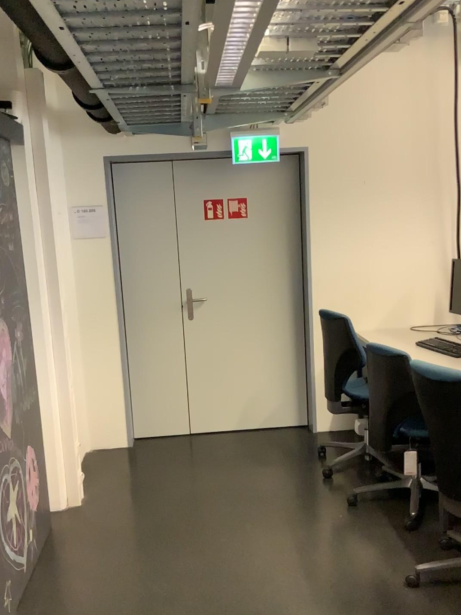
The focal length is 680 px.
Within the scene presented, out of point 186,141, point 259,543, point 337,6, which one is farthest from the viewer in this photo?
point 186,141

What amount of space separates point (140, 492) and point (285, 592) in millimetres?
1372

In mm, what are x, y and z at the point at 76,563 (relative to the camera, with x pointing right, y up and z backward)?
(-729, -1211, -3201)

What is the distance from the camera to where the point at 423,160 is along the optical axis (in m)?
4.76

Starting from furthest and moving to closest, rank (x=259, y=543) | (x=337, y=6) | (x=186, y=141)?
(x=186, y=141) → (x=259, y=543) → (x=337, y=6)

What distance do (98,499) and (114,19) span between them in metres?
2.85

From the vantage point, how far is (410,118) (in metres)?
4.71

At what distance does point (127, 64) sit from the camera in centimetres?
232

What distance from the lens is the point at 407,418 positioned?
345 cm

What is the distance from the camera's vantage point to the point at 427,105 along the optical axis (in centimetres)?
470

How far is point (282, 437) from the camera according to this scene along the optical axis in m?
4.91

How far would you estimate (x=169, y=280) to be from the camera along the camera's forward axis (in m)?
4.94

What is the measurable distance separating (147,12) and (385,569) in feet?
8.03

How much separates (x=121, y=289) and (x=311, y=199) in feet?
4.82

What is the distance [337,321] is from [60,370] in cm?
163

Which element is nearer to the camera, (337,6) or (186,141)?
(337,6)

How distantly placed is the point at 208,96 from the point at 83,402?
238 cm

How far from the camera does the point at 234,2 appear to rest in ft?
5.63

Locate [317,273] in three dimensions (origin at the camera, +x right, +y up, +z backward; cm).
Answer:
(61, 24, -481)

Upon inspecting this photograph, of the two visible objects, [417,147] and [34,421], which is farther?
[417,147]

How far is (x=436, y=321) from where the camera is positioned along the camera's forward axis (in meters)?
4.91

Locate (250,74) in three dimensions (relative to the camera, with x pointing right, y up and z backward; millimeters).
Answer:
(71, 842, -2505)
